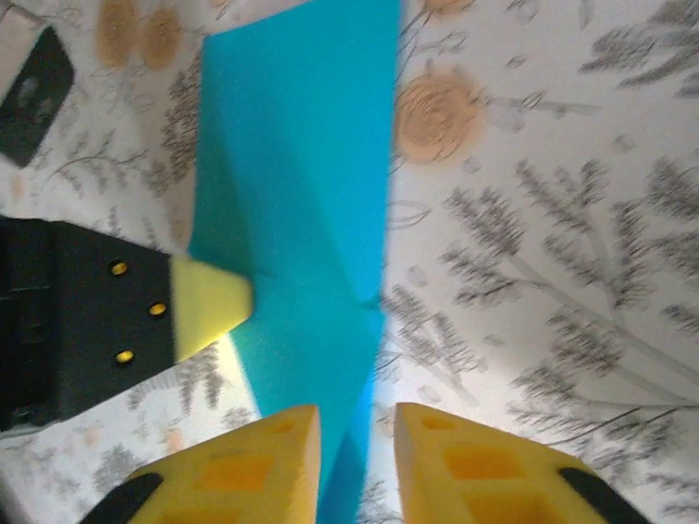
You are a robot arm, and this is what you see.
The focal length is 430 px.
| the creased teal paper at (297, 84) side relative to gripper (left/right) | Left |
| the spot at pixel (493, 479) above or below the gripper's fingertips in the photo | Below |
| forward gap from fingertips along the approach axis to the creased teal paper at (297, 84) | 0.100 metres |
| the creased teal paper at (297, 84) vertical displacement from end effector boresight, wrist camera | Up by 0.065 metres |
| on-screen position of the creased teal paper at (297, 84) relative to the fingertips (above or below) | Above |
